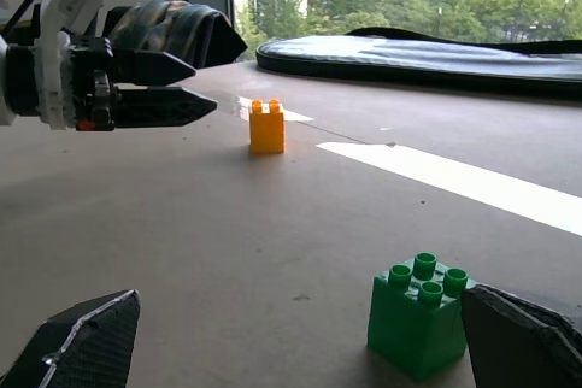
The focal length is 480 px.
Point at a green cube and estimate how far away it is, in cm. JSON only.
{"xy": [415, 328], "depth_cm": 18.6}
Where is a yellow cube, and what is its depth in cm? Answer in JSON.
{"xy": [266, 123], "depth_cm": 41.4}
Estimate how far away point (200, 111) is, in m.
0.378
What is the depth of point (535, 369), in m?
0.072
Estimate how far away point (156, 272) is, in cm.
26.6
